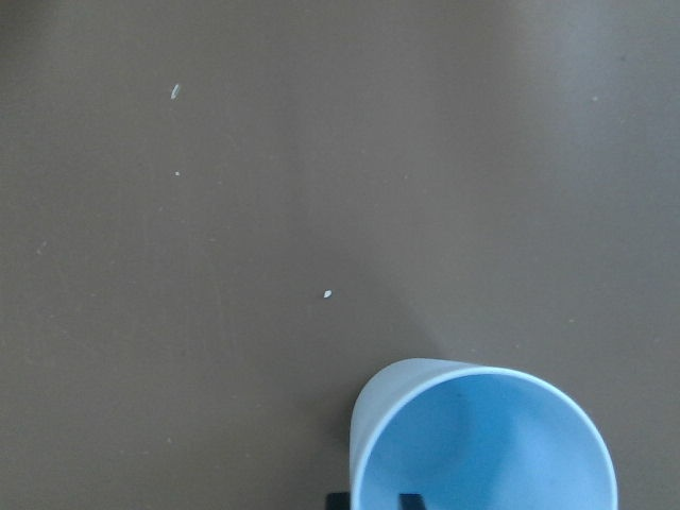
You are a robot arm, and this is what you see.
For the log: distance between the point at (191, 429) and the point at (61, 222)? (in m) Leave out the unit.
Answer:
0.108
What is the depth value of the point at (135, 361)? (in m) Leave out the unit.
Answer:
0.216
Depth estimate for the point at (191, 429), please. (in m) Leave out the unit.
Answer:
0.216
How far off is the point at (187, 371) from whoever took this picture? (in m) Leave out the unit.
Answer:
0.217
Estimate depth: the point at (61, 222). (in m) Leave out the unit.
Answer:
0.217
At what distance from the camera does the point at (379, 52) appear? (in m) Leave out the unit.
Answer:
0.224
